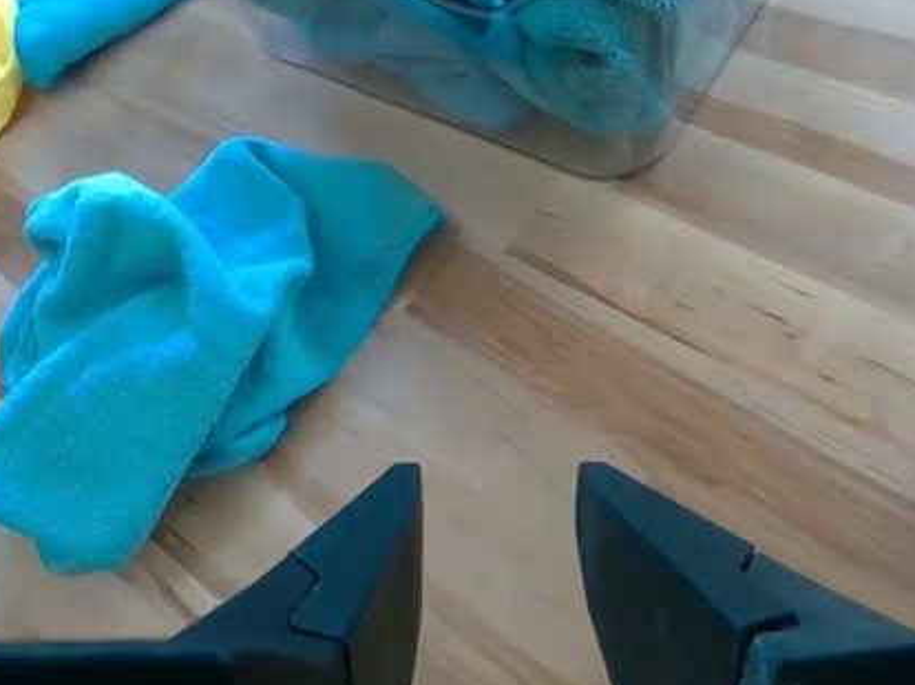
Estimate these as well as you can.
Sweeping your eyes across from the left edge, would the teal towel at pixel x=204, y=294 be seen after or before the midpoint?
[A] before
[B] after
[A]
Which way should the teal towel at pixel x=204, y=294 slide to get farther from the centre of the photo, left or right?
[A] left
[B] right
[A]
